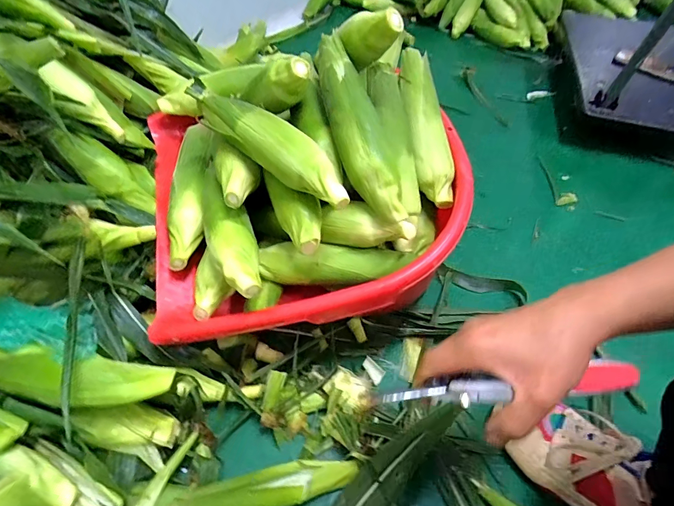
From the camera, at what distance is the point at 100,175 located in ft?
1.71

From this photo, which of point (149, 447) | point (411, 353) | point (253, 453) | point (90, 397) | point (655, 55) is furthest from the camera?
point (655, 55)

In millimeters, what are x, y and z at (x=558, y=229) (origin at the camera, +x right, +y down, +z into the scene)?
(452, -49, 779)

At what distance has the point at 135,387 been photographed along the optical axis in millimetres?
403

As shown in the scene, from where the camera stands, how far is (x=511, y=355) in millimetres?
266

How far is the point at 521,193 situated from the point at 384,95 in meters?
0.52

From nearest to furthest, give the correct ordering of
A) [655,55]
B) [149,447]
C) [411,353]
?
[149,447]
[411,353]
[655,55]

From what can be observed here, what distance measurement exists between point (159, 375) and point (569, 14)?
164.9 cm

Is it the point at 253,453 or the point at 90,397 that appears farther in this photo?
the point at 253,453

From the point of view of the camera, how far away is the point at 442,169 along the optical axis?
50.1cm

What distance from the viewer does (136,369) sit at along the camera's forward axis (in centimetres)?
41.0

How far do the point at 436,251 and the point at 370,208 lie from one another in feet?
0.31

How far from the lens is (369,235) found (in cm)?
46.7

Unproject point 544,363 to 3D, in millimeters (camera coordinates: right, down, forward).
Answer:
(141, 75, 260)

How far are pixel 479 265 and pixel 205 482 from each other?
1.861ft

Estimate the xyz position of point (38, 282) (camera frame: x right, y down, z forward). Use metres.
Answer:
(-0.371, 0.036, 0.475)

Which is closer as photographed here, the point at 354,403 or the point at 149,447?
the point at 149,447

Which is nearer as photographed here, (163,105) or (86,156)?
(86,156)

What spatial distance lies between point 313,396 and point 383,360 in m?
0.12

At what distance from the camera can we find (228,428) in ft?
1.65

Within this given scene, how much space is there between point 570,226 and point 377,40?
573 mm

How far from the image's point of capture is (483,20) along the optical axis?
1.35 metres

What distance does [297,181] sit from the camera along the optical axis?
0.41m
